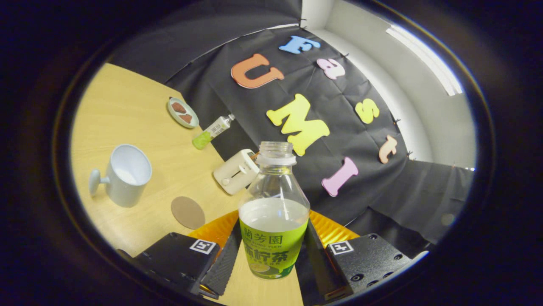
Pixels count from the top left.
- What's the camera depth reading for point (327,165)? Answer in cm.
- Point (327,165) sits about 83.2 centimetres away.
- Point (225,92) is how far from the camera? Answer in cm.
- Roughly 71.0 centimetres.
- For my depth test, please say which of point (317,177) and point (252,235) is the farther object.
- It would be point (317,177).
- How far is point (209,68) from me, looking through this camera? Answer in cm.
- 65.6 centimetres, roughly.
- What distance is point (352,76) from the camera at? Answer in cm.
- Somewhere near 79.4 centimetres.
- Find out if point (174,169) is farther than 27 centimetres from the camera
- yes
